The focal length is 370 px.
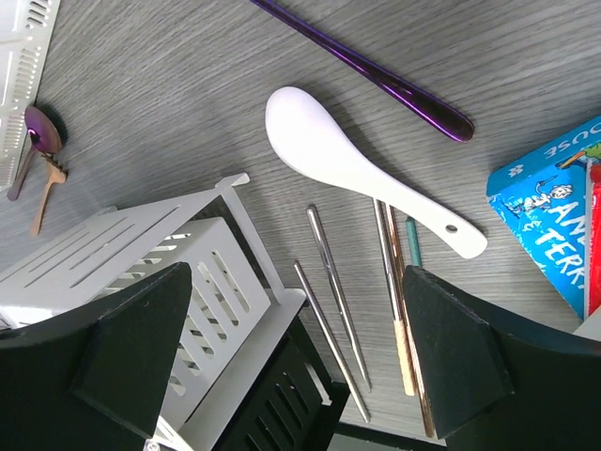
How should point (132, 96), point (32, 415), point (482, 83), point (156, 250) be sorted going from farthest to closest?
1. point (132, 96)
2. point (156, 250)
3. point (482, 83)
4. point (32, 415)

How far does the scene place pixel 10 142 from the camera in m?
0.34

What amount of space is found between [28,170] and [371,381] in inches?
15.56

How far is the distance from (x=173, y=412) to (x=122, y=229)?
0.384ft

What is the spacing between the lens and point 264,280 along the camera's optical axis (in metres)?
0.29

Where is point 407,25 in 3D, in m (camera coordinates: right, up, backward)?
(0.044, 0.084, -0.154)

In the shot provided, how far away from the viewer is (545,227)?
0.15m

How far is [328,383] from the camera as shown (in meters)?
0.33

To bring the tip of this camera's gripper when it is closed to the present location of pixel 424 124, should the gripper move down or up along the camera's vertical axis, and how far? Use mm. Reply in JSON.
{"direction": "up", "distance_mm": 65}

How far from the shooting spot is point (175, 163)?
0.27 metres

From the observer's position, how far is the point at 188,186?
0.28 m

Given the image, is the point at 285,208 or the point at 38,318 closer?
the point at 38,318

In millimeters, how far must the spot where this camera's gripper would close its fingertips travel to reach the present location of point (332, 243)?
95

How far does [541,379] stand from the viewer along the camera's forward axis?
0.06 meters

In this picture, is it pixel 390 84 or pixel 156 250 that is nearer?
pixel 390 84

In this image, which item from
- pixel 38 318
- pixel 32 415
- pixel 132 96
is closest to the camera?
pixel 32 415

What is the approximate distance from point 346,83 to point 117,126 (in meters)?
0.19

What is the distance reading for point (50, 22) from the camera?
0.24 m

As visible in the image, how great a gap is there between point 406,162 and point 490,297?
0.308 feet

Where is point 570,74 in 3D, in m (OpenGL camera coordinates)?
(0.102, 0.057, -0.138)

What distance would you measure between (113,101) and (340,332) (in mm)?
240

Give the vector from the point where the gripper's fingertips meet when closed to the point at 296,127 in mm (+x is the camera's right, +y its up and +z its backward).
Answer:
(0, 68, -38)

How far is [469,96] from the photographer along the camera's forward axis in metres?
0.16

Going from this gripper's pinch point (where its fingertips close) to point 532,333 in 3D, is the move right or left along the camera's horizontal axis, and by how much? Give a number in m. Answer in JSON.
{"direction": "right", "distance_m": 0.052}

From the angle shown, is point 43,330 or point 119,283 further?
point 119,283

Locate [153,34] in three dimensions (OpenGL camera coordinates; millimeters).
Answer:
(-87, 112, -214)

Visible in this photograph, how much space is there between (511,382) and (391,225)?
0.14 metres
